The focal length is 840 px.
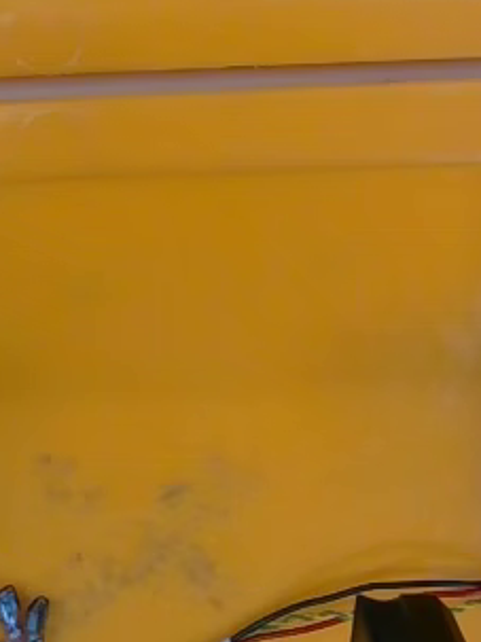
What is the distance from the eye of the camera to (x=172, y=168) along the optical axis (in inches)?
5.53

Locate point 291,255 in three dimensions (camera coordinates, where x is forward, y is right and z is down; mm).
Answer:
(219, 13, -17)

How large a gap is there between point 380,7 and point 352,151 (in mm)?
24

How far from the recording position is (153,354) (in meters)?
0.23

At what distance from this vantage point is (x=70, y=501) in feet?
0.82

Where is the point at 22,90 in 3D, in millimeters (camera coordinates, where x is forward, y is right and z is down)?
(135, -37, -39)

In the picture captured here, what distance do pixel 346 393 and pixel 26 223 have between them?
98 mm

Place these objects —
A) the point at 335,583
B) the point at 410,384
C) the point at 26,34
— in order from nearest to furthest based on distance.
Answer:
the point at 26,34
the point at 410,384
the point at 335,583

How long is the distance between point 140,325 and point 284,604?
0.342 feet

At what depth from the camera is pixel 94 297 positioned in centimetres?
22.1

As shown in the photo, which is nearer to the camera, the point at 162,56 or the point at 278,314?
the point at 162,56

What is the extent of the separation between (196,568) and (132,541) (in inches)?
0.84

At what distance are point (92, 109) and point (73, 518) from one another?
5.98 inches

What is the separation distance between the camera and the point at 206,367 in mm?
232

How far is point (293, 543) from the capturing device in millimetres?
260

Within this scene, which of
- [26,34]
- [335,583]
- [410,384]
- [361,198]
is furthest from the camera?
[335,583]

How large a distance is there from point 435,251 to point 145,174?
0.340 feet

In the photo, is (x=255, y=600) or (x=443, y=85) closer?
(x=443, y=85)

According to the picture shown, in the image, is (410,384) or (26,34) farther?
(410,384)

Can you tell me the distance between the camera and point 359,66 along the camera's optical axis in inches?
5.36

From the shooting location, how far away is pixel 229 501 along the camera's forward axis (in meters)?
0.25

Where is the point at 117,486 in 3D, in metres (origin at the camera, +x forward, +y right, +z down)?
(0.248, -0.036, 0.047)

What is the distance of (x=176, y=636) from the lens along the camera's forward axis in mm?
275
